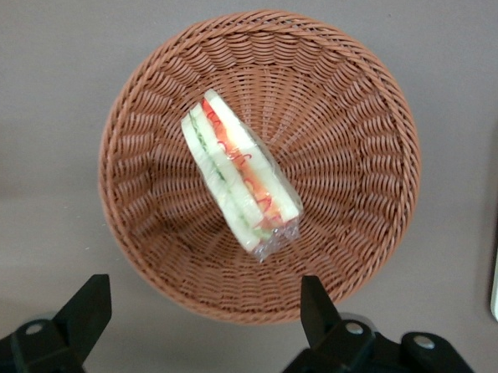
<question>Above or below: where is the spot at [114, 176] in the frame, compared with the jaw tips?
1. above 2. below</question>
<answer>1.</answer>
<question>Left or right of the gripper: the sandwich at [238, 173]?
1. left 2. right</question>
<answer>2.</answer>
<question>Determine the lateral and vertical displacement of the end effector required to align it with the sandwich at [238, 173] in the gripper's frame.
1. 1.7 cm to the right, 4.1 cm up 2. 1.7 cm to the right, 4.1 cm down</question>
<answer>1.</answer>
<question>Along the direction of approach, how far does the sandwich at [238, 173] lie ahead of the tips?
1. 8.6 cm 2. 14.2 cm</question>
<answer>1.</answer>
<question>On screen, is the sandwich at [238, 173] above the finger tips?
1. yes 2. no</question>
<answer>1.</answer>
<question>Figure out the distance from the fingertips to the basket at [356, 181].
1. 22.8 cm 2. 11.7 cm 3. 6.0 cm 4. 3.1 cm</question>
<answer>1.</answer>
